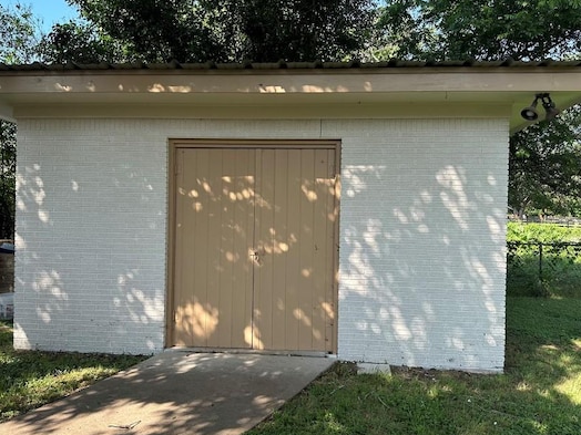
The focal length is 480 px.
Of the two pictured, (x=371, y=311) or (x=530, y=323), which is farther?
(x=530, y=323)

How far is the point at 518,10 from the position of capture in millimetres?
8401

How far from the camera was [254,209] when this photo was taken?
16.7 ft

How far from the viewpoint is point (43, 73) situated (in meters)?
4.44

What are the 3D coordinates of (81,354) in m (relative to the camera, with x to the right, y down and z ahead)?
(-2.22, 1.46, 5.09)

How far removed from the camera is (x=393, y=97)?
15.1ft

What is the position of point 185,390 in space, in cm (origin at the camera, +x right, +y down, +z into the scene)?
(-89, 147, 409)

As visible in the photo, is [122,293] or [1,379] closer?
[1,379]

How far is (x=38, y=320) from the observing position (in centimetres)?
518

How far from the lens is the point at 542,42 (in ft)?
28.7

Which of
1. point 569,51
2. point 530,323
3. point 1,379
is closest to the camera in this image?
point 1,379

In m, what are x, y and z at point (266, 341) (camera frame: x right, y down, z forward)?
(-0.25, 1.32, 5.11)

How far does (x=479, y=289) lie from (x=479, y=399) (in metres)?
1.15

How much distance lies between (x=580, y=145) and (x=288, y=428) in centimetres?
975

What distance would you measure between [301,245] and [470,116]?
2134mm

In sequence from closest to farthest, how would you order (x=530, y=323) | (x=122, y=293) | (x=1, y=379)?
(x=1, y=379), (x=122, y=293), (x=530, y=323)

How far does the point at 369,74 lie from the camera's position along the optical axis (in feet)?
14.0

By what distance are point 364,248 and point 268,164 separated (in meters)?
1.33

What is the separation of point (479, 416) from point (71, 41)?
35.2 ft

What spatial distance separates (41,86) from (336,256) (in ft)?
10.8

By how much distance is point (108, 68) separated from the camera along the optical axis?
4.35m

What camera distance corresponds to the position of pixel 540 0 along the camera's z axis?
24.7ft
